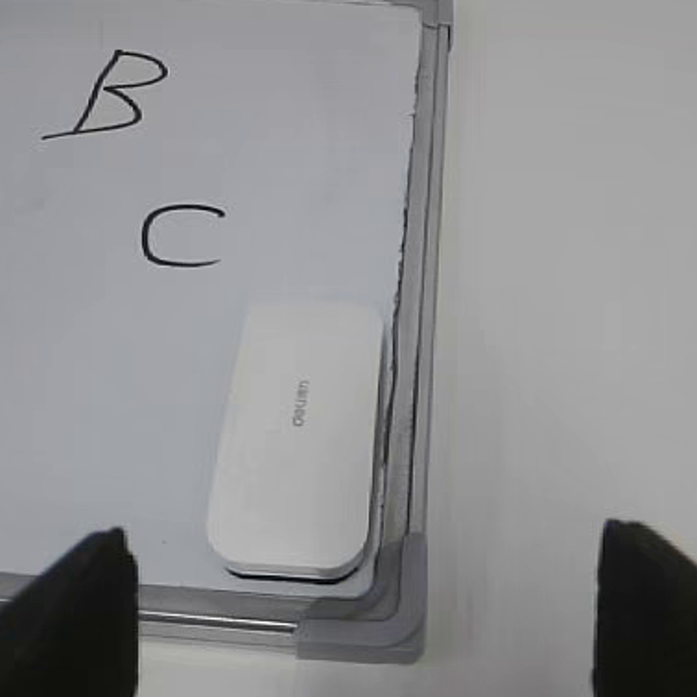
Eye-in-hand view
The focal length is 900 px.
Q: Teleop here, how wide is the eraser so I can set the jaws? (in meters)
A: 0.063 m.
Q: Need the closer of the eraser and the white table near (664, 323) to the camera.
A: The eraser.
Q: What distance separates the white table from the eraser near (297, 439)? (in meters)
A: 0.194 m.
